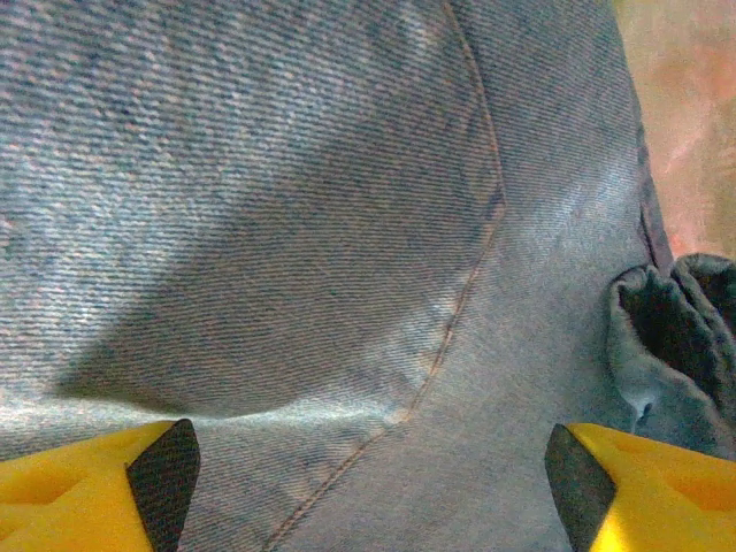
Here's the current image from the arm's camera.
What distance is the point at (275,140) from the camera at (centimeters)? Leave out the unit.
8.5
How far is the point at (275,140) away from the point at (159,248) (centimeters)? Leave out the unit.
2.9
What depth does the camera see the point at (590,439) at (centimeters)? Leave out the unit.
8.3
